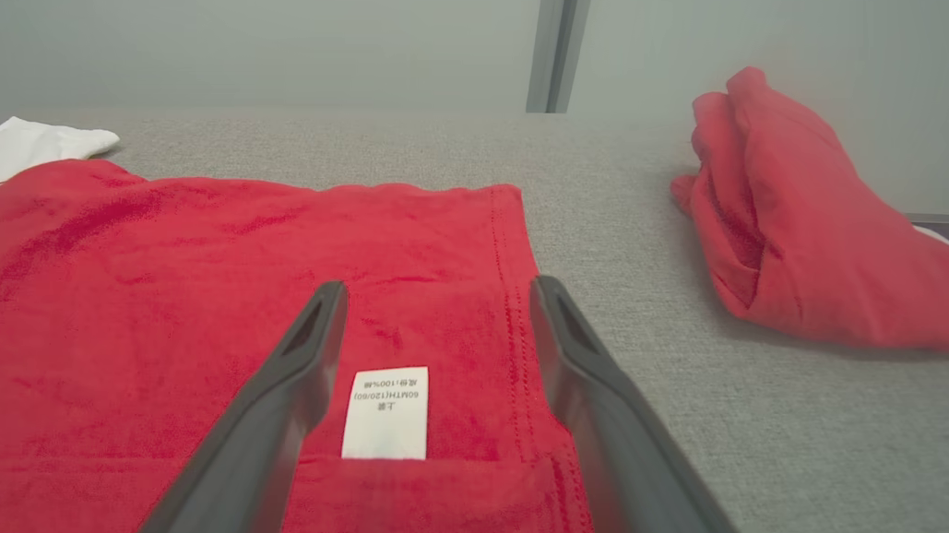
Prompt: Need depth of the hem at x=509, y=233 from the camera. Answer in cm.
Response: 22.9 centimetres.

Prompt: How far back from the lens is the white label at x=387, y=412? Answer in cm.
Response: 15.0 centimetres.

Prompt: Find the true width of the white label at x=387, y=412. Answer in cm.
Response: 2.7 centimetres.

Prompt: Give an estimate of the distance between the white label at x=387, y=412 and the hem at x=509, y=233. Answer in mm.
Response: 115 millimetres.

